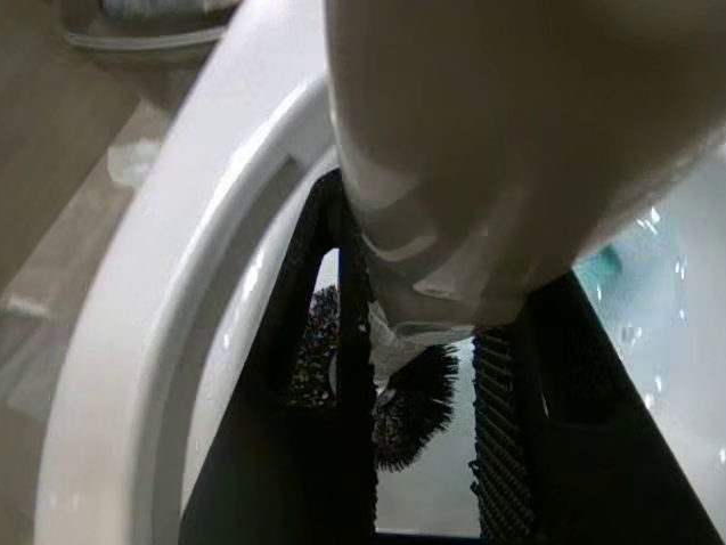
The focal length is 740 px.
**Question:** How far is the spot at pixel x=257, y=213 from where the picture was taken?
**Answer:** Roughly 14.0 inches

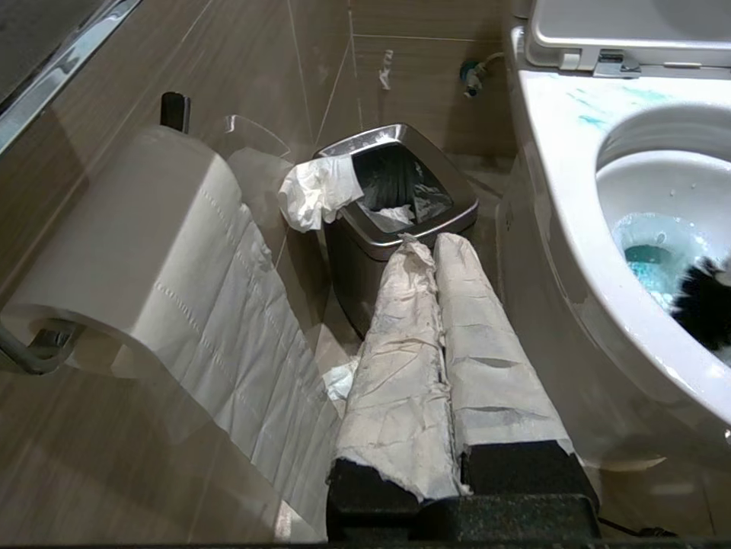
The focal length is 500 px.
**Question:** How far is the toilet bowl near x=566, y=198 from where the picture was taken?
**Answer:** Roughly 19.1 inches

